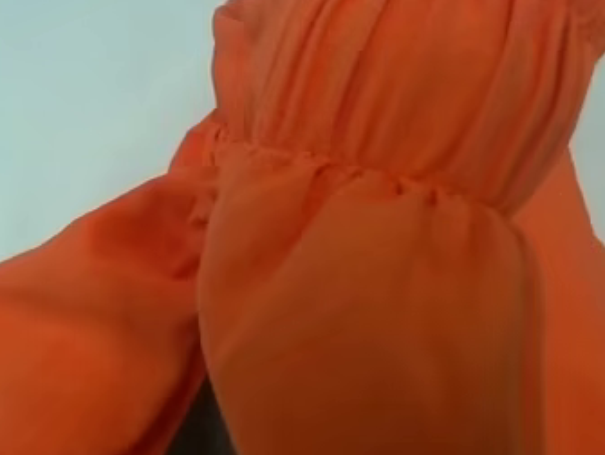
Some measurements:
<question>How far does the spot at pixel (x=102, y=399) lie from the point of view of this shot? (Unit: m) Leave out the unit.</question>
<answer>0.086</answer>
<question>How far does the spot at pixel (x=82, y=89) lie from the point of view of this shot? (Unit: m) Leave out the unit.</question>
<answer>0.299</answer>
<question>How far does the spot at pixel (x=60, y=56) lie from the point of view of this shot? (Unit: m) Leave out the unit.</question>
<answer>0.312</answer>
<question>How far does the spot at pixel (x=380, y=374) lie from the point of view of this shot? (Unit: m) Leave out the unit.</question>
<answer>0.078</answer>
